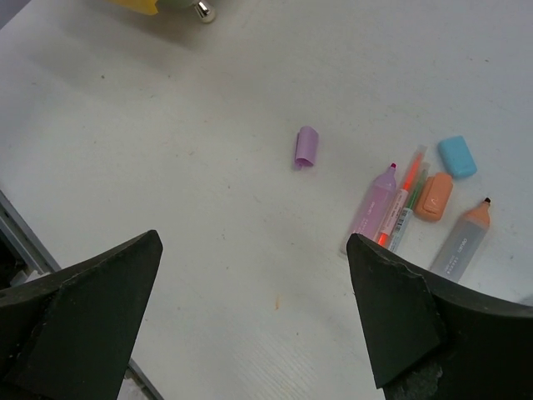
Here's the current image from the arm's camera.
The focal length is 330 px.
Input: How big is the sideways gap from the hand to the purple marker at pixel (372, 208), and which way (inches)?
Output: right by 4.3
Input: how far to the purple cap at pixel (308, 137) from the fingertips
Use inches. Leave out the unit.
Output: 8.7
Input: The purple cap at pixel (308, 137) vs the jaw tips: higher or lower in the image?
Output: higher
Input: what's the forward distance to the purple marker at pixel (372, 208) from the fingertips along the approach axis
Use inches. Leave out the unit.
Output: 4.6
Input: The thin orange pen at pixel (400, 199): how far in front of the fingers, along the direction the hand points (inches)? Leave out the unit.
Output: 4.9
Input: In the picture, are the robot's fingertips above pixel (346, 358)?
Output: yes
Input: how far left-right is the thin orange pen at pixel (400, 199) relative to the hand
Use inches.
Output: right by 5.4
